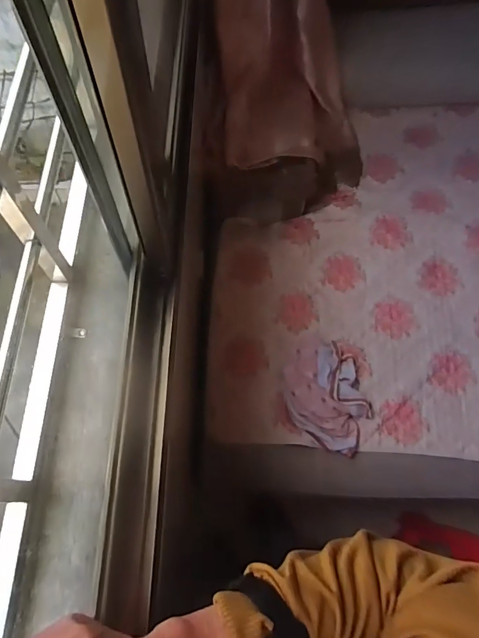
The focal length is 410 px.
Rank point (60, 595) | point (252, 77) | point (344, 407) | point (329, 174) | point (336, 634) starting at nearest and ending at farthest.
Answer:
1. point (336, 634)
2. point (60, 595)
3. point (344, 407)
4. point (252, 77)
5. point (329, 174)

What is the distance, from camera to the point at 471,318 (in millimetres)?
1252

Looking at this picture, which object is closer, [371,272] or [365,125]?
[371,272]

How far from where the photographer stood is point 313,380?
42.90 inches

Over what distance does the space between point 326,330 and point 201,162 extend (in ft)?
2.102

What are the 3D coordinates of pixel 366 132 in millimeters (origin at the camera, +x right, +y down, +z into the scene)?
(464, -683, 1626)

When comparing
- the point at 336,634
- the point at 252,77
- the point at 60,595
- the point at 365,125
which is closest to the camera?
the point at 336,634

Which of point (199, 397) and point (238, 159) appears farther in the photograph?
point (238, 159)

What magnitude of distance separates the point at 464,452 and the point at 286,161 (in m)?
0.962

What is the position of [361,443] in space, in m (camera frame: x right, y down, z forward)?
(0.311, 0.328, 1.059)

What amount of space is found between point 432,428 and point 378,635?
885 millimetres

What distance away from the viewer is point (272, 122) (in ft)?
4.255

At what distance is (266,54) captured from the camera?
120.6 cm

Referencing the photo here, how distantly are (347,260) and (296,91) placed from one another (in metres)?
0.528

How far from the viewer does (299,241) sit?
131.3 cm

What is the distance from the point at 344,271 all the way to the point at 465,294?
357mm

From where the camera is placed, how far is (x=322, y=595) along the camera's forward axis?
29.6cm

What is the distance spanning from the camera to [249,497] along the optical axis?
104.3cm

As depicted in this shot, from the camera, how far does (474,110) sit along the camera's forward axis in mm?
1645

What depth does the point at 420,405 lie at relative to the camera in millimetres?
1132

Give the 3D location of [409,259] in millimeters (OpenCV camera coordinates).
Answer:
(520, -177, 1336)

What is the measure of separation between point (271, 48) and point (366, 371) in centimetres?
95.2
